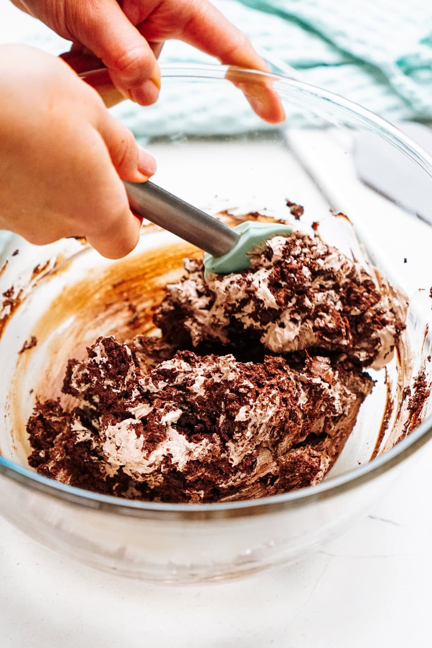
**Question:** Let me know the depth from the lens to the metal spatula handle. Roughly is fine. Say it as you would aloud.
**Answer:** four hundred sixteen millimetres

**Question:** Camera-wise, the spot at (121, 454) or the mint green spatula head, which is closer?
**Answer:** the spot at (121, 454)

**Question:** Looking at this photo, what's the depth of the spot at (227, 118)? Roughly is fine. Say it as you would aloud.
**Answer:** five hundred fifteen millimetres

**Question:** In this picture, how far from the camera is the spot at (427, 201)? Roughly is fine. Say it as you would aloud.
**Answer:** four hundred twenty-four millimetres

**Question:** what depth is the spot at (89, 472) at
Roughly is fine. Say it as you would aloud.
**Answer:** three hundred ninety-six millimetres

